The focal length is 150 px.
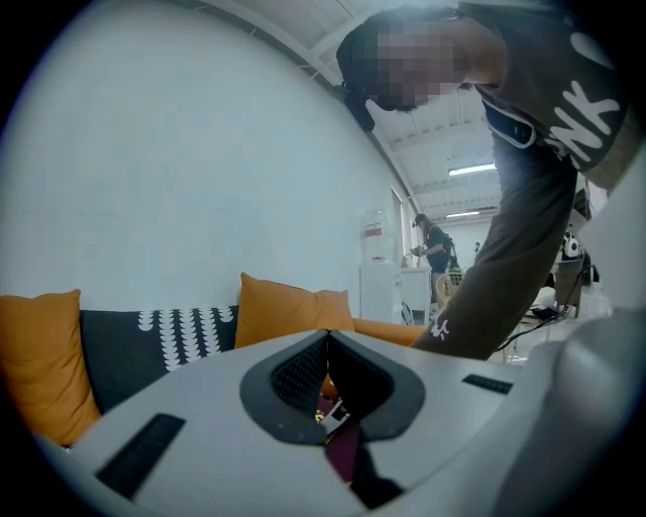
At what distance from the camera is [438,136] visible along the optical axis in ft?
5.216

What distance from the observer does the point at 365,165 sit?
5.442 ft

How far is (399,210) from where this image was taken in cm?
341.3

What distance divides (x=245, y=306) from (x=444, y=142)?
10.089ft

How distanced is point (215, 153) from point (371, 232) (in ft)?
3.815

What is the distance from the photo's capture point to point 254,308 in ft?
1.630

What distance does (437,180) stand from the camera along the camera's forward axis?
2.895 metres

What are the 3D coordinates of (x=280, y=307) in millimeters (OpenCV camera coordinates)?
(-162, 181, 527)

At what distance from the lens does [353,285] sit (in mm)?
1224

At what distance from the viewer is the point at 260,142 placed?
0.672 m

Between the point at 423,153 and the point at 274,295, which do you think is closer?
the point at 274,295

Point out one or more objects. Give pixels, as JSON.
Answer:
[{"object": "pale wall", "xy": [181, 182]}]

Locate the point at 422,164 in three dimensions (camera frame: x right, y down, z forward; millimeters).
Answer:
(1956, -1884, 2467)

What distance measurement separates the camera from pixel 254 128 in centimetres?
64.2

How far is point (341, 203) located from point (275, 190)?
60.1 cm

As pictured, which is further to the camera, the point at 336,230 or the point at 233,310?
the point at 336,230

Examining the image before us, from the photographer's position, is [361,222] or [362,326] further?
[361,222]

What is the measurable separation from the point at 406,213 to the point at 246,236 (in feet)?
13.482
